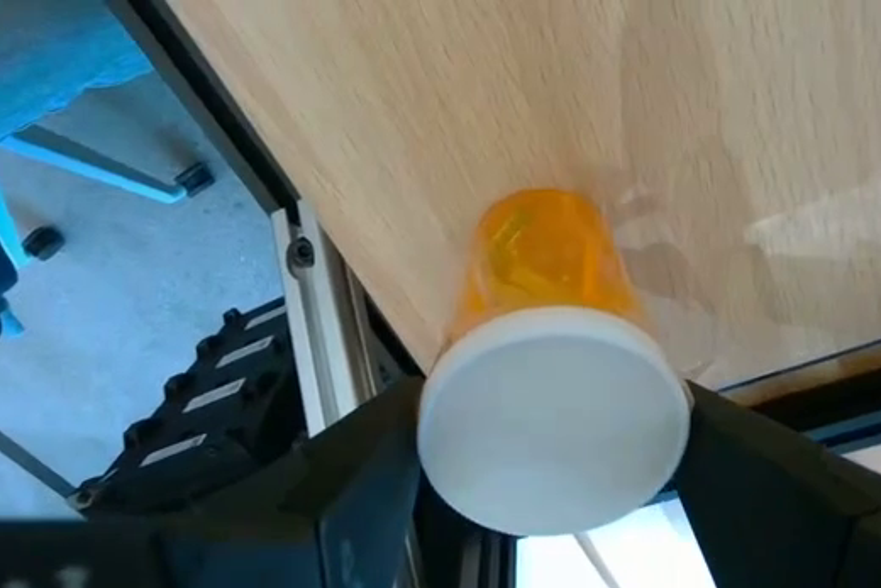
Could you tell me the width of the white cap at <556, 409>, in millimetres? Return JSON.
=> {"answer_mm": 42}
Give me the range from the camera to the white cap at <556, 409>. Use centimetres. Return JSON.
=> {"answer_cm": 8.6}
